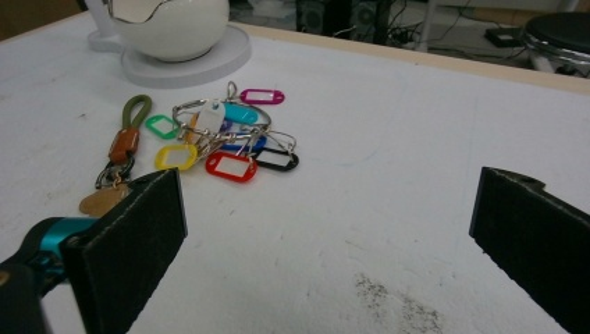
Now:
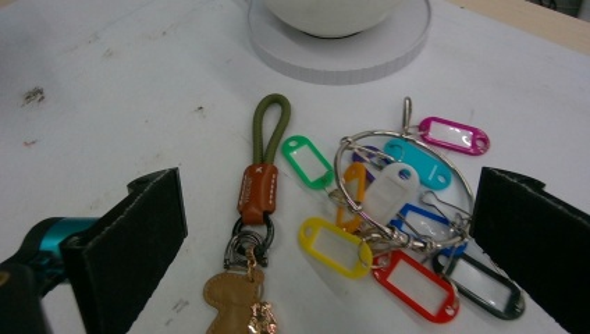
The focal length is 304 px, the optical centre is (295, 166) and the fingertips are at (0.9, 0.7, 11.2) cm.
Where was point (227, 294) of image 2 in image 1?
[98, 201]
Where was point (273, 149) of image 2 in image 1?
[138, 122]
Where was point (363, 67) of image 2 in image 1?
[202, 71]
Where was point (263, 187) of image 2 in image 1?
[127, 139]
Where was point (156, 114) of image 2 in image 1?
[45, 124]
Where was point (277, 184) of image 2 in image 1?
[140, 139]
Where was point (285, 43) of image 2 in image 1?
[150, 69]
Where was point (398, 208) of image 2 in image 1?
[217, 127]
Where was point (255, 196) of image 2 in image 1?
[121, 145]
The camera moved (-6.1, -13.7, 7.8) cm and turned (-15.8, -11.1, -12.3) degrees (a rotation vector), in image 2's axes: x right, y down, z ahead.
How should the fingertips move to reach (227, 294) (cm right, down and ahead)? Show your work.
In image 1: (98, 201)
Lens distortion: small
With the camera's turn undone = (98, 201) rotated by (15.8, 11.1, 12.3) degrees = (176, 84)
Parallax in y = 84 − 294 = -210 px
Pixels from centre = 84 − 166 = -82 px
Depth = (focal length × move down − pixels from centre × move ahead) / parallax = (304 × (-13.7) − (-82) × 7.8) / (-210) = (-4164.8 − (-639.6)) / (-210) = -3525.2 / (-210) = 16.8 cm
Right of the camera = (x − centre x) × depth / focal length = (227 − 295) × 16.8 / 304 = -3.8 cm
Down from the camera = (y − centre y) × depth / focal length = (294 − 166) × 16.8 / 304 = 7.1 cm
From the fingertips = (right, down, depth) − fingertips = (-3.8, 7.1, 16.8) − (0.9, 0.7, 11.2) = (-4.7, 6.4, 5.6) cm
Would closing now pinch that exact spot? no
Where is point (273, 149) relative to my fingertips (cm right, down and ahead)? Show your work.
In image 1: (138, 122)
Lens distortion: small
With the camera's turn undone = (138, 122) rotated by (15.8, 11.1, 12.3) degrees = (218, 10)
Parallax in y = 10 − 149 = -139 px
Pixels from centre = 10 − 166 = -156 px
Depth = (focal length × move down − pixels from centre × move ahead) / parallax = (304 × (-13.7) − (-156) × 7.8) / (-139) = (-4164.8 − (-1216.8)) / (-139) = -2948 / (-139) = 21.2 cm
Right of the camera = (x − centre x) × depth / focal length = (273 − 295) × 21.2 / 304 = -1.5 cm
Down from the camera = (y − centre y) × depth / focal length = (149 − 166) × 21.2 / 304 = -1.2 cm
From the fingertips = (right, down, depth) − fingertips = (-1.5, -1.2, 21.2) − (0.9, 0.7, 11.2) = (-2.4, -1.9, 10.0) cm
Would closing now pinch that exact spot? no
